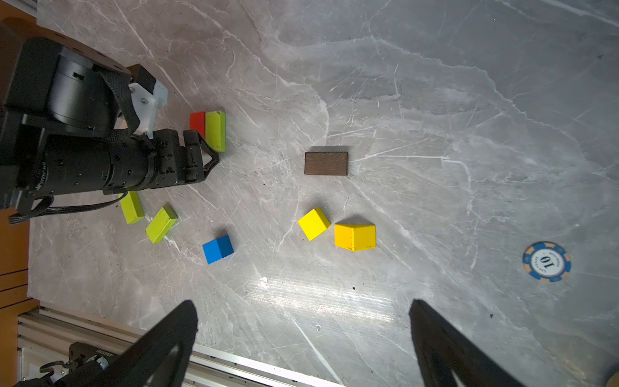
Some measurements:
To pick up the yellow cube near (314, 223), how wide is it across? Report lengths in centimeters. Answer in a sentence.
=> From the image, the width of the yellow cube near (314, 223) is estimated at 3.5 centimeters.
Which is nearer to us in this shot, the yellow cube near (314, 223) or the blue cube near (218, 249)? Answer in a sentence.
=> Looking at the yellow cube near (314, 223) and the blue cube near (218, 249), what sits nearer the lens is the yellow cube.
